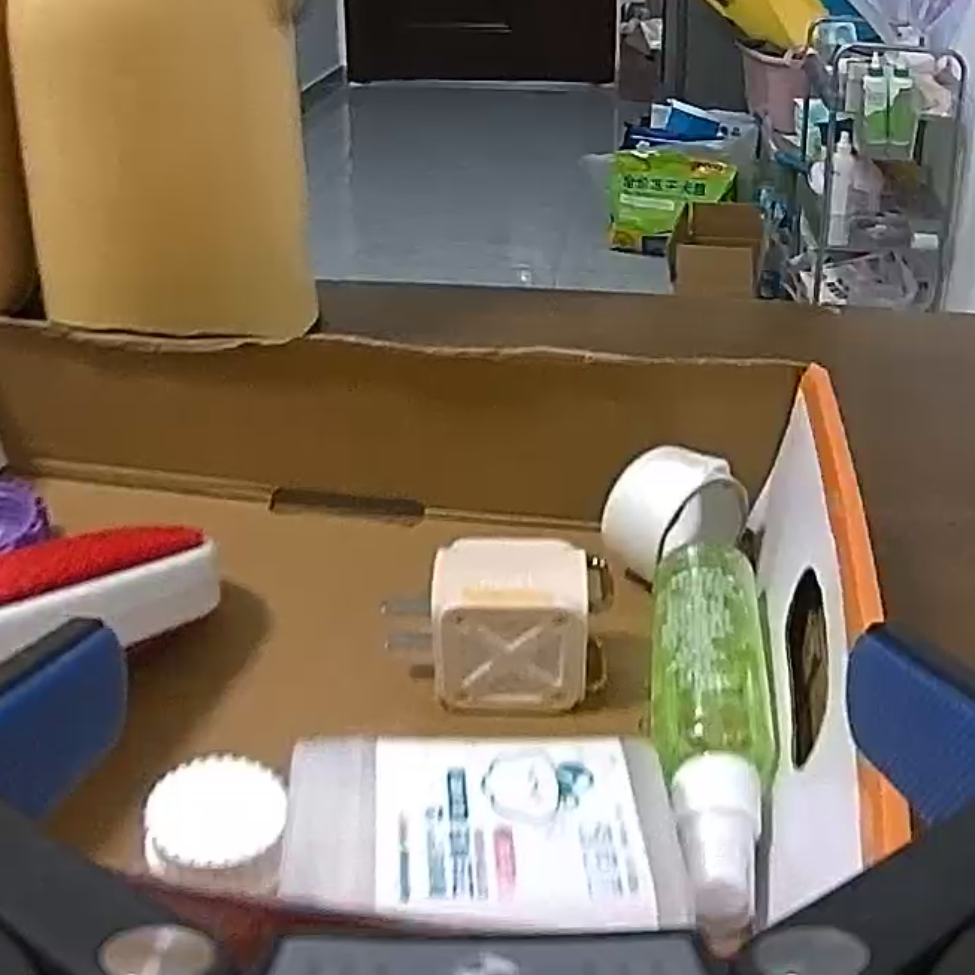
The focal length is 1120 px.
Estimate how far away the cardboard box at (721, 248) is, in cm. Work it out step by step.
Real size ≈ 18.2 cm
Edges: (671, 246), (762, 251)
Apparent size = √((762 − 671)² + (251 − 246)²) = 91 px
Distance from the camera = focal length × real size / apparent size = 1120 × 18.2 / 91 = 224.0 cm
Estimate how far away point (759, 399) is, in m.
0.364
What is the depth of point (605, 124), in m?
4.154
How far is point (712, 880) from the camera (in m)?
0.222
